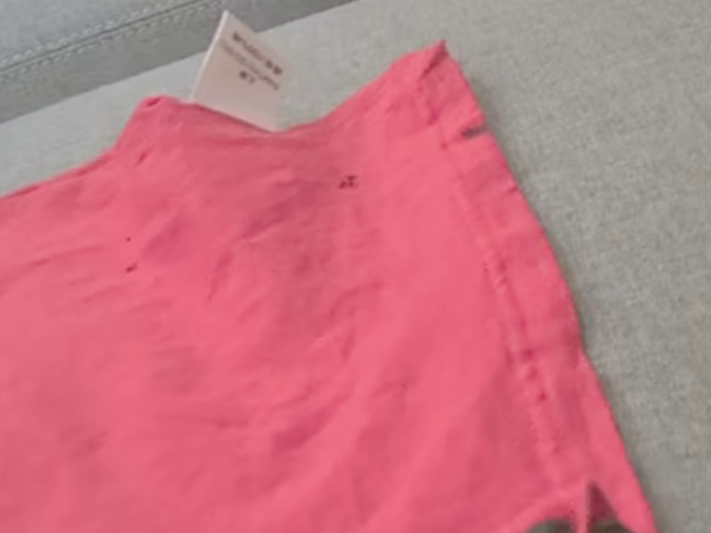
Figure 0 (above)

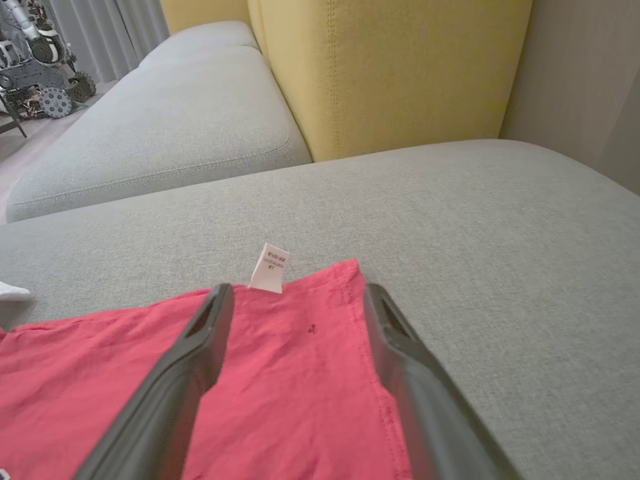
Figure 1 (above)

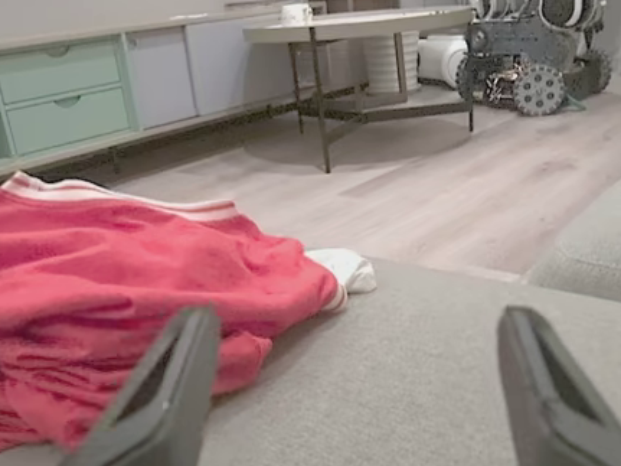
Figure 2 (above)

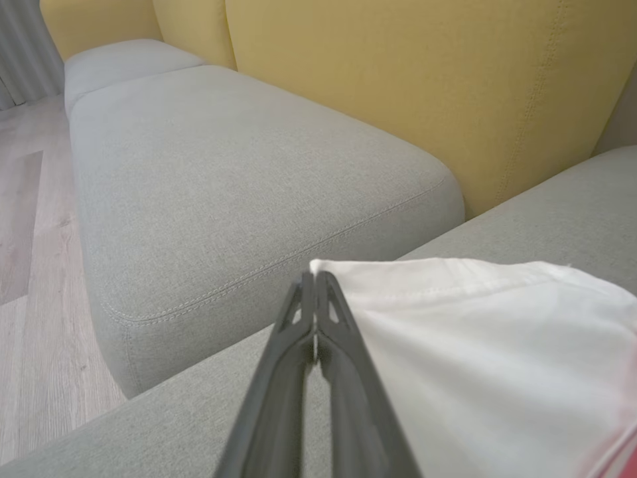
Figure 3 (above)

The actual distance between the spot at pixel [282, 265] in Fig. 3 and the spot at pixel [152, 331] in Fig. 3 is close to 6.2 inches.
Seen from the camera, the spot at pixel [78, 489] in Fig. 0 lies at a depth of 8.2 inches.
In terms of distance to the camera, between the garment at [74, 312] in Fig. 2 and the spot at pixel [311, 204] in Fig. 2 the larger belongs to the spot at pixel [311, 204] in Fig. 2.
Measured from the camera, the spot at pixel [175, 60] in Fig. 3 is 51.1 inches away.
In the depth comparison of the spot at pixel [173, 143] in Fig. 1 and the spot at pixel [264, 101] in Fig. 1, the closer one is the spot at pixel [173, 143] in Fig. 1.
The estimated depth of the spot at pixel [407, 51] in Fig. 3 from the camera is 22.7 inches.
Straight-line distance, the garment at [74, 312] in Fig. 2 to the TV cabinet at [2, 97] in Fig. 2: 75.3 inches.
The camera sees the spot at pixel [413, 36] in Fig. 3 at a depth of 21.9 inches.
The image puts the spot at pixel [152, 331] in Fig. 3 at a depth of 13.2 inches.
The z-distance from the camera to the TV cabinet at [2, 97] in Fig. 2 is 81.7 inches.
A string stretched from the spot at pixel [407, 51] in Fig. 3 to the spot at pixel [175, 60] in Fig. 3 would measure 43.1 inches.
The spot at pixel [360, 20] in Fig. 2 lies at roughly 87.3 inches from the camera.
